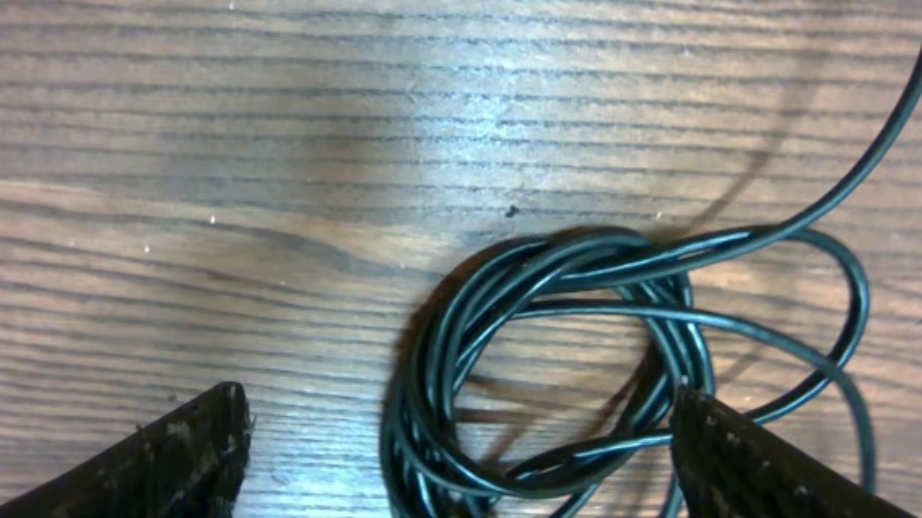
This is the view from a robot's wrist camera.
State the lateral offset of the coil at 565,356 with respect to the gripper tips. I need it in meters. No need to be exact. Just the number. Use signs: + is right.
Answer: 0.03
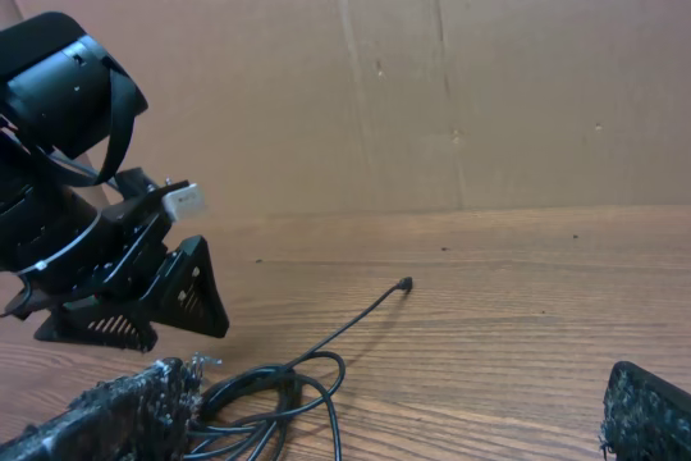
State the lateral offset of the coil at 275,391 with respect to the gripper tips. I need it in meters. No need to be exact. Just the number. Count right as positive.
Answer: -0.12
